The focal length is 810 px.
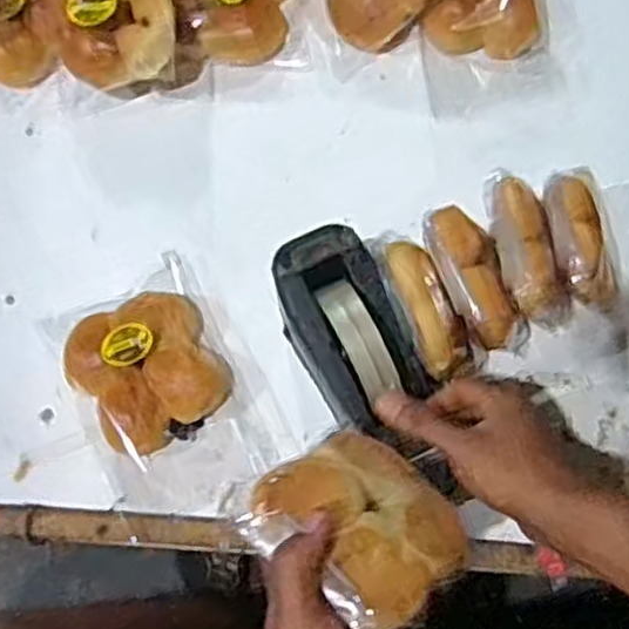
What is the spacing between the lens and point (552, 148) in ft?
2.244

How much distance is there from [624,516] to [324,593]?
173 mm

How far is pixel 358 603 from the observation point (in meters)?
0.384

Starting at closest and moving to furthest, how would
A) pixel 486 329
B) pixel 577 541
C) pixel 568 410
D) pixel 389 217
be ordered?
1. pixel 577 541
2. pixel 486 329
3. pixel 568 410
4. pixel 389 217

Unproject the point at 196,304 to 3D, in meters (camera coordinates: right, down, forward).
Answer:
(-0.093, -0.005, 0.695)

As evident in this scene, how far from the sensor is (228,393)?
0.668 m

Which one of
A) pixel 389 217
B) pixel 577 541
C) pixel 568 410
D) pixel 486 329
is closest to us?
pixel 577 541

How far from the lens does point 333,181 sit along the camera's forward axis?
0.710m

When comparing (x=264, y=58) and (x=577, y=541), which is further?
(x=264, y=58)

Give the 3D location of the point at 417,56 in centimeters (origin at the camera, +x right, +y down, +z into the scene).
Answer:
(9.1, -21.5, 71.2)

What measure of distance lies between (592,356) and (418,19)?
12.56 inches

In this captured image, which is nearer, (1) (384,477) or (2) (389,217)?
(1) (384,477)

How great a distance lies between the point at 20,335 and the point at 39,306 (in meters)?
0.027

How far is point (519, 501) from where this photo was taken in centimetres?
45.1

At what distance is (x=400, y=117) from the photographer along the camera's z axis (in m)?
0.707

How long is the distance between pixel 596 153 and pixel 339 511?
0.428 metres

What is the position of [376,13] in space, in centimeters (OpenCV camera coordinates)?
(5.6, -24.7, 70.9)

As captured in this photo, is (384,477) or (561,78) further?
(561,78)

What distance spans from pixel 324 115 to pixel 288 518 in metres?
0.416

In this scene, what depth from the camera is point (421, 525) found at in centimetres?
42.4

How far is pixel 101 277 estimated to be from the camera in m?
0.711

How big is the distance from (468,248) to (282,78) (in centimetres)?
25.9

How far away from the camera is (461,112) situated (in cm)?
69.7
